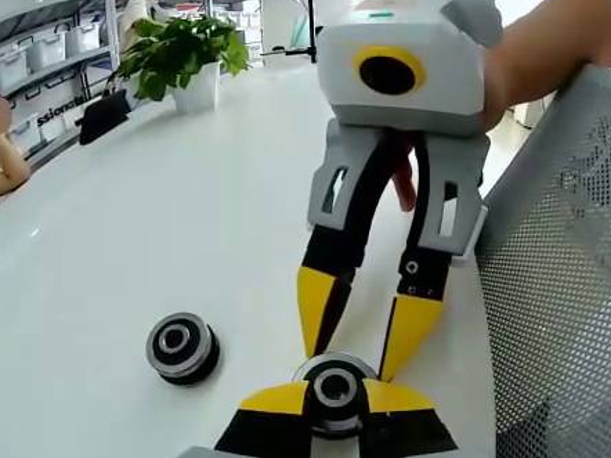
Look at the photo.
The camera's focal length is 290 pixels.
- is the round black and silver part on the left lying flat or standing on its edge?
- lying flat
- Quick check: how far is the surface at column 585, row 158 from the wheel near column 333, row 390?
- About 227 mm.
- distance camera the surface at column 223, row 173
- I'd estimate 354 mm.
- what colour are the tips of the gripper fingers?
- the fingertips are yellow.
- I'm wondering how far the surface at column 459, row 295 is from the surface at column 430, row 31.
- 161 mm
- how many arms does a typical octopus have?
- eight arms
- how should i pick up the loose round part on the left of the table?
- close the fingers gently around its outer sides and lift it straight up so it doesn't roll away.
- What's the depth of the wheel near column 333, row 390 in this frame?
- Roughly 117 mm.
